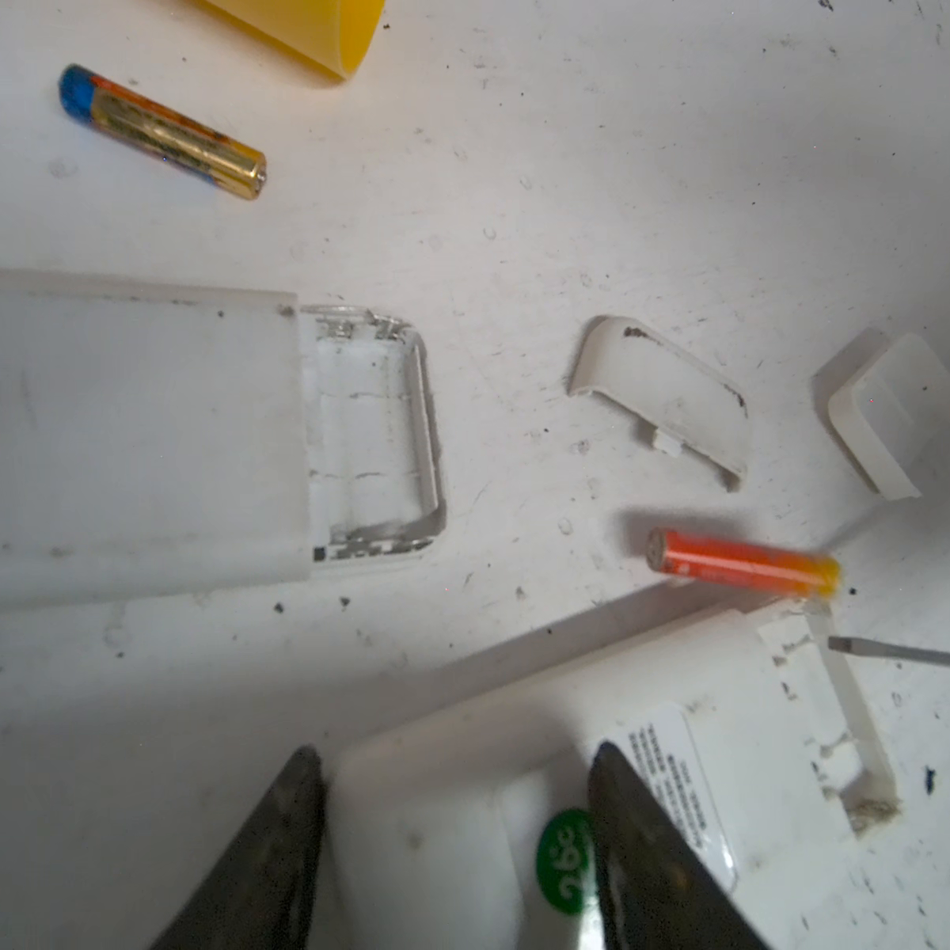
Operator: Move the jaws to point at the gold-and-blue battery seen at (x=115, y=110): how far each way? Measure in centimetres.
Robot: Left by 7.1 cm; up by 10.0 cm
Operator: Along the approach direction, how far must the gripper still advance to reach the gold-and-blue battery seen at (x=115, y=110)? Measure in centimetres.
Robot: 7.5 cm
